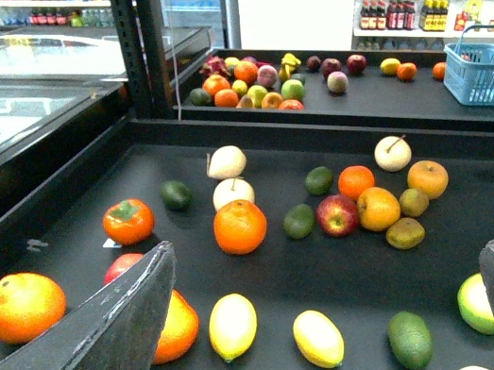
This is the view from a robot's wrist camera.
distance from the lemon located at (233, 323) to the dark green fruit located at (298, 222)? I'd say 25.8 cm.
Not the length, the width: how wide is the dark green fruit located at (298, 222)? Around 6.1 cm, I'd say.
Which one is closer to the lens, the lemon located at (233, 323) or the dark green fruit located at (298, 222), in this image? The lemon is closer.
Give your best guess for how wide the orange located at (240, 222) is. Something like 9.6 cm.
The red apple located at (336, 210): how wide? Probably around 8.2 cm.
